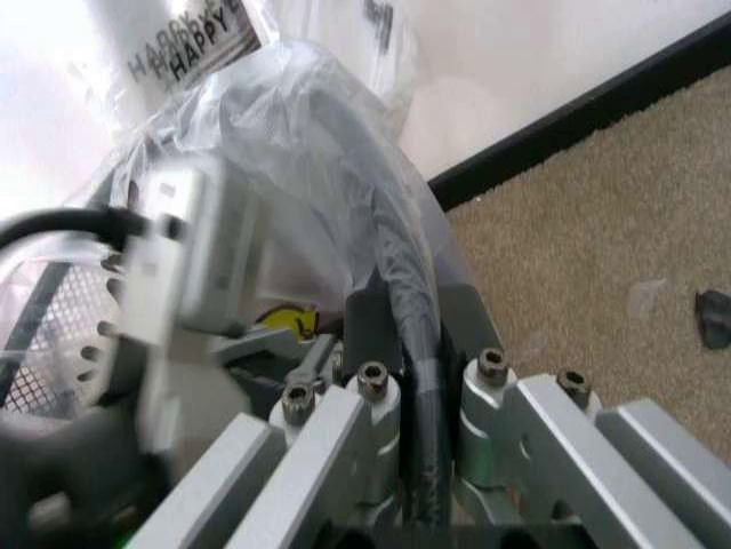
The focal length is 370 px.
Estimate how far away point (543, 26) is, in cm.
37.5
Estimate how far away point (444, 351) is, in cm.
10.4
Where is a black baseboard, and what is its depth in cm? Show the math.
Location: (701, 52)
Endpoints: (579, 97), (597, 129)
Size in pixels = √((597 - 579)² + (129 - 97)²) = 37 px
Actual size ≈ 4.1 cm
Distance = focal length · actual size / size in pixels = 370 · 4.1 / 37 = 41.0 cm
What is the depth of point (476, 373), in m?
0.09
